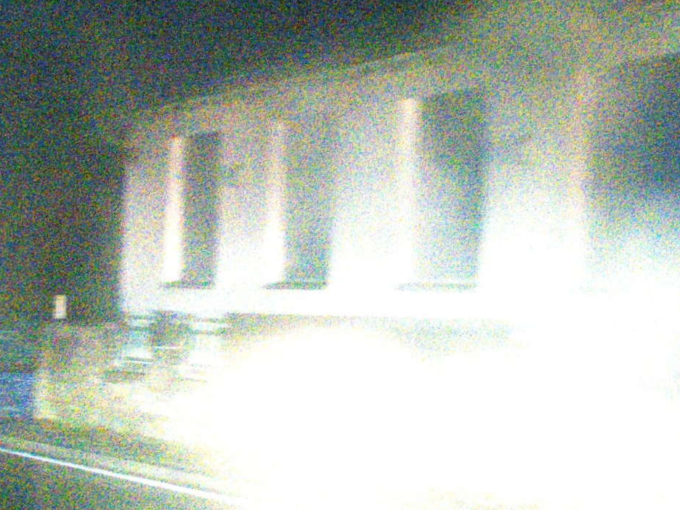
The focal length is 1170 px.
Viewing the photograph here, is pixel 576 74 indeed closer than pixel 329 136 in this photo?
Yes

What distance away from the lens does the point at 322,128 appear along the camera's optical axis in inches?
526

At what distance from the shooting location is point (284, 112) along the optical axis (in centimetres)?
1370

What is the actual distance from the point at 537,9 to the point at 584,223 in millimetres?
1800

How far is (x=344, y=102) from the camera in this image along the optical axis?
12.8 m

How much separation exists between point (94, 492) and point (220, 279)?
2.91 m

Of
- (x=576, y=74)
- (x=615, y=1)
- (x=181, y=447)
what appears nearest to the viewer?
(x=615, y=1)

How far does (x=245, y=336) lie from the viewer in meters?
11.8

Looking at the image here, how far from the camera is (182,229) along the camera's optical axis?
15.6 metres

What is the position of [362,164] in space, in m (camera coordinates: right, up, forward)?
(0.24, 0.91, 12.49)

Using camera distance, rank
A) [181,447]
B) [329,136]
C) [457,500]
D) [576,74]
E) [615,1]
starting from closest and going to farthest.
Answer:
[457,500] < [615,1] < [576,74] < [181,447] < [329,136]

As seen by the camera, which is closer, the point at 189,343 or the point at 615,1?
the point at 615,1

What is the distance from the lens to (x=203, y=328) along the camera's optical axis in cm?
1470

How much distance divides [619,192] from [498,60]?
1.78 metres

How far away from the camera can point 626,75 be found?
10.0m

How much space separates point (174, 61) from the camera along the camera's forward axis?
2962cm

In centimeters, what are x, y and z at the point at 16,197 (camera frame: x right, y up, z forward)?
(-938, 159, 3477)

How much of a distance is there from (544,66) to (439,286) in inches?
90.7

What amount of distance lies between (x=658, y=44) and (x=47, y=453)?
766cm

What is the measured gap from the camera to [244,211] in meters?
14.2

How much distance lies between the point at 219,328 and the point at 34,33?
21238 mm

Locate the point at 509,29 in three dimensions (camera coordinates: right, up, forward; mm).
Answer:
(1535, 1942, 10617)

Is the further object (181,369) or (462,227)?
(181,369)
